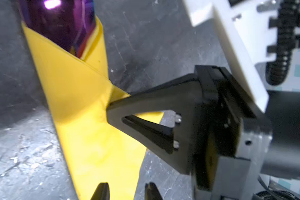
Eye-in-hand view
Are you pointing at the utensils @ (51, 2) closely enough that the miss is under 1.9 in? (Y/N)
N.
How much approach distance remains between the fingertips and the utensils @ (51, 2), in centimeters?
Approximately 5.1 cm.
